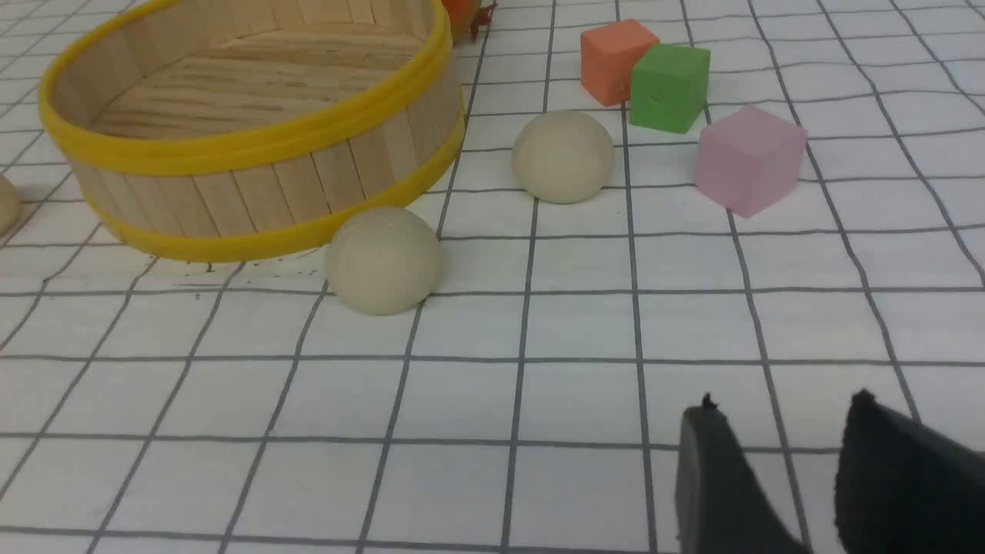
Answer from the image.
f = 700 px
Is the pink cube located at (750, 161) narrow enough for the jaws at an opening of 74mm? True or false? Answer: True
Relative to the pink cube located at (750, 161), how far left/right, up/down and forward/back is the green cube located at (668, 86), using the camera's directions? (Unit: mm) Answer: left 23, then up 52, then forward 62
